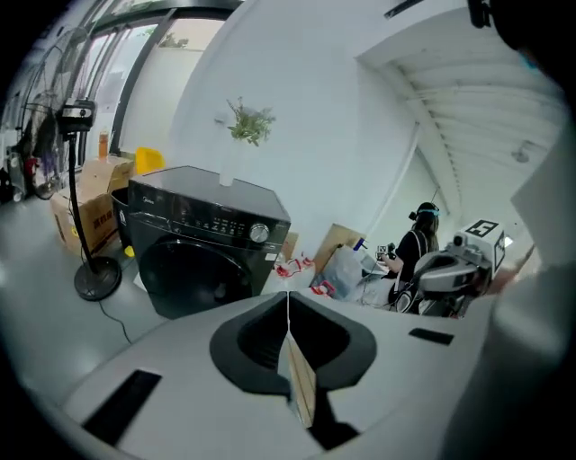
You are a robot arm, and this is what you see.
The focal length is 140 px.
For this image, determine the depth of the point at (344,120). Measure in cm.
Approximately 95.6cm.
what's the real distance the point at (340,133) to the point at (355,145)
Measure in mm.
Best guess: 193mm.
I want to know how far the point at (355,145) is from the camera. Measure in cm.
Its depth is about 108.5cm.
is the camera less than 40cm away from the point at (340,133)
No
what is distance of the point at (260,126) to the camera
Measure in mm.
The camera is 466mm from the point at (260,126).
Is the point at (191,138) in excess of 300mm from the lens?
Yes
